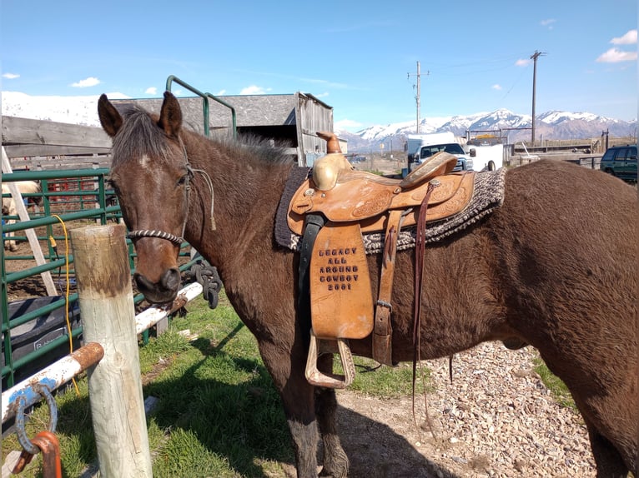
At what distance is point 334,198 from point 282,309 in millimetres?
663

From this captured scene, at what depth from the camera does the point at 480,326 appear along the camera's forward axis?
6.29 feet

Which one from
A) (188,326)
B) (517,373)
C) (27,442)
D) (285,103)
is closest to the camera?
(27,442)

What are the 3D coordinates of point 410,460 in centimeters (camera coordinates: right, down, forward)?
(64, 156, 287)

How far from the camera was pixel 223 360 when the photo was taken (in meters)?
3.99

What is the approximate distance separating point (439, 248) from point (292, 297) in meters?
0.81

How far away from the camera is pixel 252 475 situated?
264 centimetres

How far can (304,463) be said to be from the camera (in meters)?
2.29

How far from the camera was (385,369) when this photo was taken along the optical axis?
3.97 meters

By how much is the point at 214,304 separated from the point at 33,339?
1.80m

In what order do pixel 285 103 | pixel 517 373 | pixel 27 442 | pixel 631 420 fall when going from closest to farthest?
pixel 27 442 < pixel 631 420 < pixel 517 373 < pixel 285 103

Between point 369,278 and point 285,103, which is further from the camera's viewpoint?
point 285,103

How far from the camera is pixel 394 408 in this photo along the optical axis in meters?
3.44

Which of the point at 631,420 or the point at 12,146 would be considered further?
the point at 12,146

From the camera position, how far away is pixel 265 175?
2482mm

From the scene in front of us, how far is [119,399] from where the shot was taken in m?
1.85

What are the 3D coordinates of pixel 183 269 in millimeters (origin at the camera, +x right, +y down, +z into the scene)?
(-1647, 368, 4914)

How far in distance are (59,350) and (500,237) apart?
12.7 feet

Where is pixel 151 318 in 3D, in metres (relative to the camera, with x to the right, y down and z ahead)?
(-1.01, 0.48, 2.44)

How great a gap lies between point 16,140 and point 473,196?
439cm

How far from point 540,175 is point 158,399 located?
3248mm

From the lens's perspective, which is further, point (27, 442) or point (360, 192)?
point (360, 192)

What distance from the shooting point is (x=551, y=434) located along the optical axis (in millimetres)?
3062
